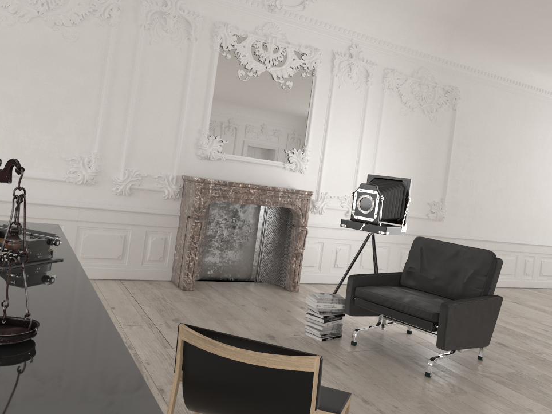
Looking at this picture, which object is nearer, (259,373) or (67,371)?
(67,371)

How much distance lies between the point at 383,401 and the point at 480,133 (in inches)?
232

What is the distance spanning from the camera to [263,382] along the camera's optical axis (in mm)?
1866

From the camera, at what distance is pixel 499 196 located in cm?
844

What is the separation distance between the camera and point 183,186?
591 centimetres

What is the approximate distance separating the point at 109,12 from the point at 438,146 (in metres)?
5.04

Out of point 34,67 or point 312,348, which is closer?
point 312,348

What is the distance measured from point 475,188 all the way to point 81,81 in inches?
240

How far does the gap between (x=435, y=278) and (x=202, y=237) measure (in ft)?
9.20

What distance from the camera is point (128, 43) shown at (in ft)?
17.9

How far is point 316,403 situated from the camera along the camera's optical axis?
1.78 metres

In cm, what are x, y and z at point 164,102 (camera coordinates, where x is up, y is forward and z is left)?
(120, 571, 127)

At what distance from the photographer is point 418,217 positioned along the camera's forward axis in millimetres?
7629

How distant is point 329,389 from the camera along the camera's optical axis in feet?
8.01

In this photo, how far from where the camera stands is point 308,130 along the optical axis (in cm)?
659

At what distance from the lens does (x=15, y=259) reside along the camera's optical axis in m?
1.26

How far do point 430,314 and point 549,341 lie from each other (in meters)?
2.43

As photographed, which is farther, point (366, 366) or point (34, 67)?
point (34, 67)

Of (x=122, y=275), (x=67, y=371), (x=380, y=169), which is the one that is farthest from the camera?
(x=380, y=169)

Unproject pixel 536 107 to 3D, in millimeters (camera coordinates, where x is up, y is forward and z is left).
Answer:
(1727, 8661, -4523)

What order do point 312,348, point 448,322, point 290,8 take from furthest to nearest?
1. point 290,8
2. point 312,348
3. point 448,322

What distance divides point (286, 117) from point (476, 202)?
3729 mm

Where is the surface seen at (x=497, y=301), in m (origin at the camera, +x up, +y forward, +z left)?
(-0.80, 4.37, -1.88)
